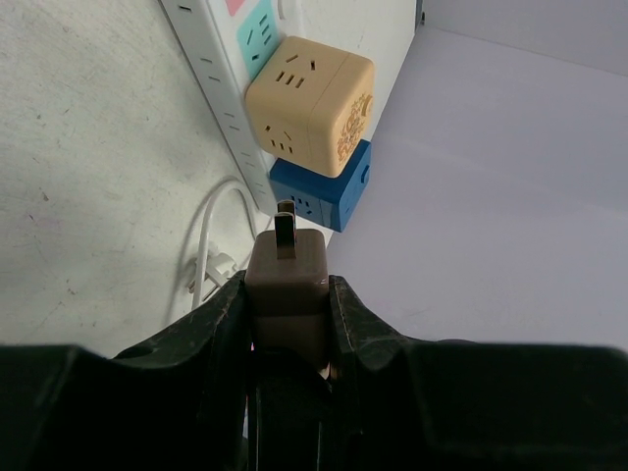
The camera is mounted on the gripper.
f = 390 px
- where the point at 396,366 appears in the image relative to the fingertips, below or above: Below
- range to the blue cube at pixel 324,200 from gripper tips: 14.0 centimetres
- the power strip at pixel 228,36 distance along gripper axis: 11.2 centimetres
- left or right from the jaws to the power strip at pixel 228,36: Left
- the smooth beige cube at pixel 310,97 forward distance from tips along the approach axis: 10.9 centimetres
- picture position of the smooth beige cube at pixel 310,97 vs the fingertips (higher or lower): Higher
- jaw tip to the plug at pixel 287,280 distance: 3.1 centimetres
